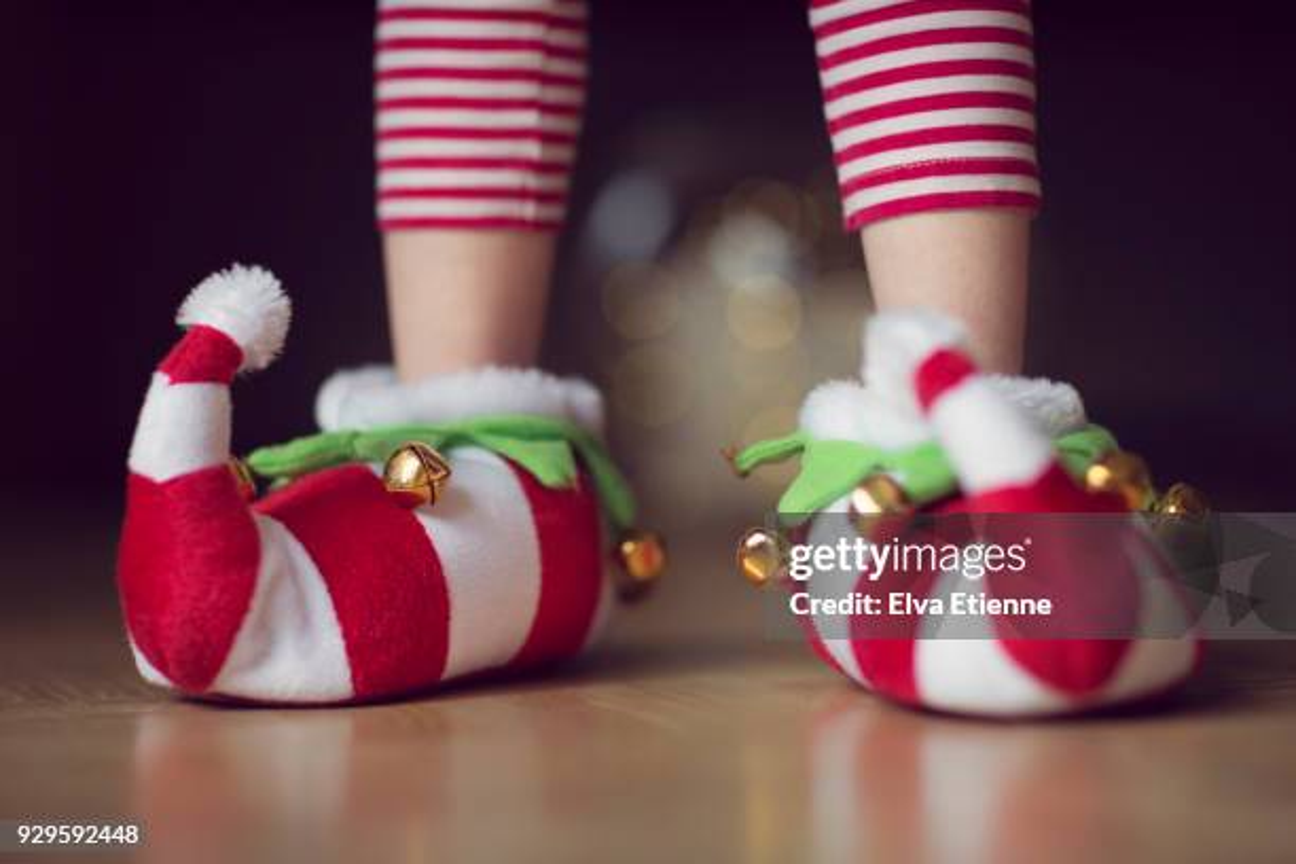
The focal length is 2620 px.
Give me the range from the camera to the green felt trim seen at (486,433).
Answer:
I'd estimate 38.8 inches.
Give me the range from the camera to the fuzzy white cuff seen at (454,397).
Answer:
I'd estimate 39.1 inches.
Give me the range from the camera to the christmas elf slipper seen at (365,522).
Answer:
I'd estimate 36.4 inches.
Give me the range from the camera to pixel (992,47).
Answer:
I'd estimate 36.2 inches.
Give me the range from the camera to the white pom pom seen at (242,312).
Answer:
I'd estimate 35.4 inches.
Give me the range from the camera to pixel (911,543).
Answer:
I'd estimate 34.5 inches.
